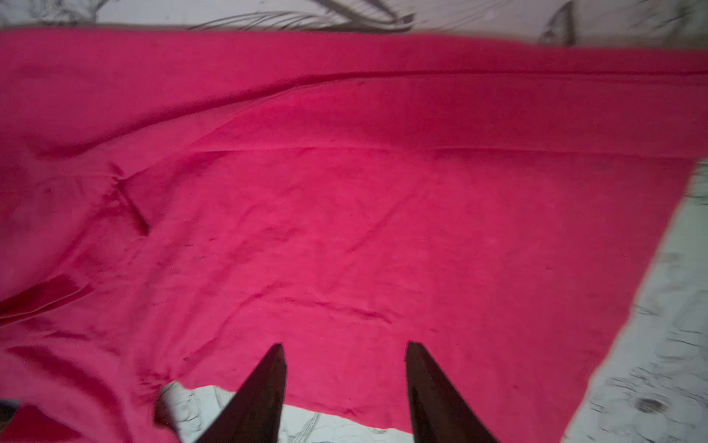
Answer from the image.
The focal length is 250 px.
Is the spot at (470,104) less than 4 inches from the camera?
no
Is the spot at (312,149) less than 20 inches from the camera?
yes
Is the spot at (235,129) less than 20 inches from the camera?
yes
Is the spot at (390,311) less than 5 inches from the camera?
no
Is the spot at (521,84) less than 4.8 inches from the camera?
no
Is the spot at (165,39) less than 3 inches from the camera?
no
